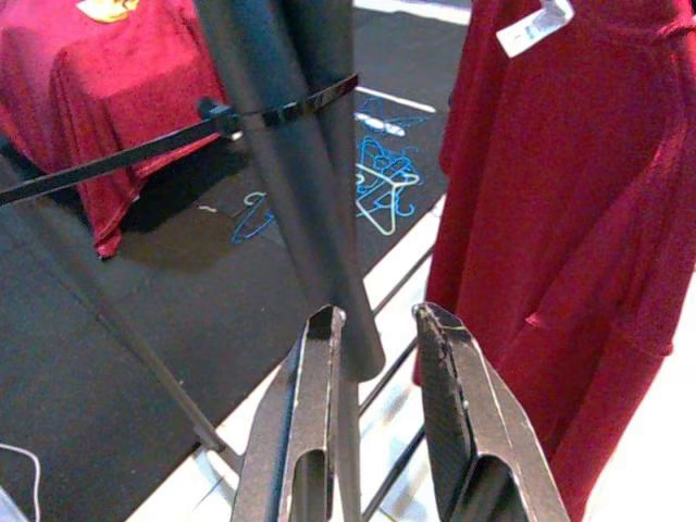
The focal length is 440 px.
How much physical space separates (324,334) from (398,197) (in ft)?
4.254

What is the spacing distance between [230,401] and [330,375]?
36.44 inches

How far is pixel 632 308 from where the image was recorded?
314 millimetres

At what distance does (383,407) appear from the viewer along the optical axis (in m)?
0.907

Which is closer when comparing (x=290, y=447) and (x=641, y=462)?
(x=290, y=447)

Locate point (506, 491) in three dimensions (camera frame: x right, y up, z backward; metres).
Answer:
(0.023, -0.035, -0.066)

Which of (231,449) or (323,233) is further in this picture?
(231,449)

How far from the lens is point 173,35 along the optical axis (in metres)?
1.217

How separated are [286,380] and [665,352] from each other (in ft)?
1.082

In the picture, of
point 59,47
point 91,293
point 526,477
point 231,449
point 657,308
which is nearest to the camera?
point 526,477

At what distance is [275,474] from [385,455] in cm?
85.2

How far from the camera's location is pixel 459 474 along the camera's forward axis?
7.3 centimetres

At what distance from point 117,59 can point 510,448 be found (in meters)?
1.338

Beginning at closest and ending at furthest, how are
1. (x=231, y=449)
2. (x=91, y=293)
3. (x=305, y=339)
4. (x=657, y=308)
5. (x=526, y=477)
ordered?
(x=526, y=477) → (x=305, y=339) → (x=657, y=308) → (x=91, y=293) → (x=231, y=449)

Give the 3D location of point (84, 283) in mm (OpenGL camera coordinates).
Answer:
(-269, -24, -449)

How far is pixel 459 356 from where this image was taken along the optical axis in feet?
0.275

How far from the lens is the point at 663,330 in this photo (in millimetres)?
302

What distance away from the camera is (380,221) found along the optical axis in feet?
4.245

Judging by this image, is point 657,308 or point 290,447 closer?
point 290,447

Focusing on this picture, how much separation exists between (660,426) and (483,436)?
1011 mm

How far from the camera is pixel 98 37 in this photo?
3.715ft

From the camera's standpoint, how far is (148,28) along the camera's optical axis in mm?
1201

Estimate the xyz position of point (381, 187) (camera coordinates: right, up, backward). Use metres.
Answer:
(0.096, 0.226, -1.402)
